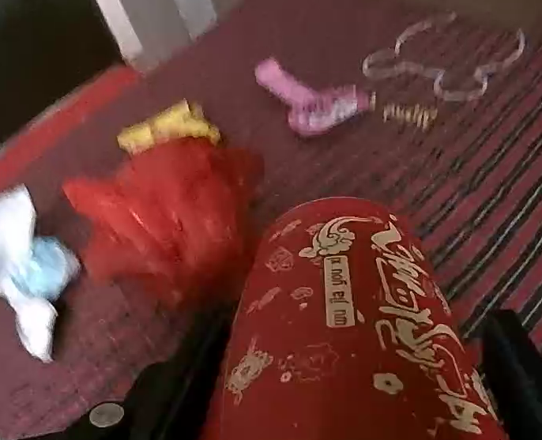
What's the range from the camera to the surface at (327, 110)? [mm]
Maybe 299 mm.
distance the surface at (333, 170) and the surface at (58, 4)
[mm]
Close to 2146 mm.
Can you tell me which is farther away, the surface at (311, 13) or the surface at (290, 408)?
The surface at (311, 13) lies farther out.
between the surface at (333, 170) and the surface at (347, 46) which is further from camera
The surface at (347, 46) is the more distant one.
Say the depth of the surface at (58, 4). [mm]
Looks like 1918 mm.
Depth to the surface at (100, 62), please. [mm]
The depth is 2150 mm.
